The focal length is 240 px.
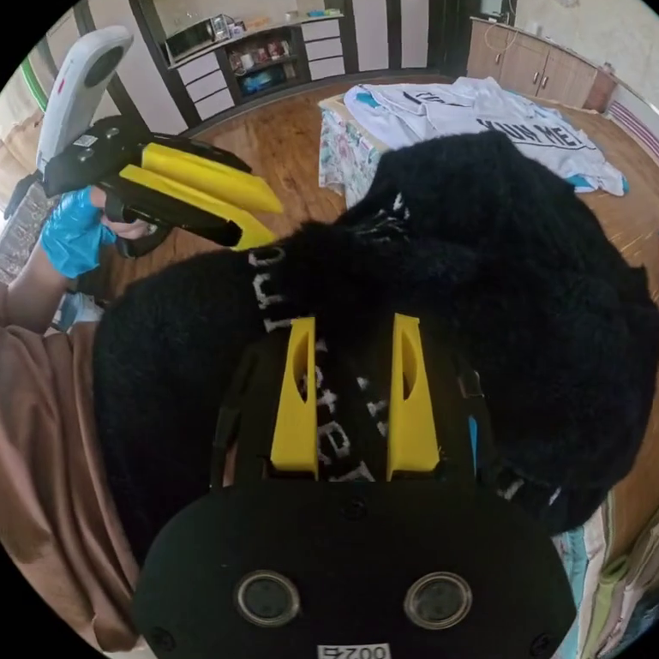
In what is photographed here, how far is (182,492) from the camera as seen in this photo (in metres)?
0.159

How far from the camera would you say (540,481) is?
6.42 inches

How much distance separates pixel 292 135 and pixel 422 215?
2064 millimetres

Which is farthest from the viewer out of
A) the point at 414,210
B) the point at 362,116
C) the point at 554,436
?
the point at 362,116

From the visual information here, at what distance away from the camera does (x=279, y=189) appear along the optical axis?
1391mm

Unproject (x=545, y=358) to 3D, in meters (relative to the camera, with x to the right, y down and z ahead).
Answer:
(0.226, 0.034, 0.187)

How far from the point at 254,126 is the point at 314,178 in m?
1.405

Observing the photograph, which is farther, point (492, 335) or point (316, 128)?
point (316, 128)

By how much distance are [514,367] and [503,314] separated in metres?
0.058

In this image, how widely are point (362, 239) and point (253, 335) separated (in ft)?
0.542

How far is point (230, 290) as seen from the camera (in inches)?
8.79

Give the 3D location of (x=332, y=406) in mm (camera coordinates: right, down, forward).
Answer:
(2, 72, 217)

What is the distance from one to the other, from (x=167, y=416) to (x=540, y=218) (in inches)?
20.46

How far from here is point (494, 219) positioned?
0.261 m

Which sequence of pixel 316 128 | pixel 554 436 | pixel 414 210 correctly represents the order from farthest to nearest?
pixel 316 128, pixel 414 210, pixel 554 436

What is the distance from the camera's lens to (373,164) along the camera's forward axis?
18.50 inches

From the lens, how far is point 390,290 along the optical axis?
0.824 ft

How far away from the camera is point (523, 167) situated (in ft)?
0.885

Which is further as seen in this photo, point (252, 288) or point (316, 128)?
point (316, 128)

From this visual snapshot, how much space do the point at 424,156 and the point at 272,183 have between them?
141.2cm

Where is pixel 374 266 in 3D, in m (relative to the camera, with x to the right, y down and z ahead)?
(0.048, -0.070, 0.254)

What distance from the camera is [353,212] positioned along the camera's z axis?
371 mm
